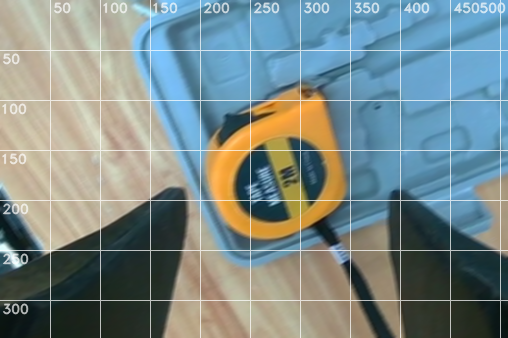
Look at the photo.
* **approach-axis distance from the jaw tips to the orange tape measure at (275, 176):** 4.2 cm.
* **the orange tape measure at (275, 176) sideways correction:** Left by 0.7 cm.
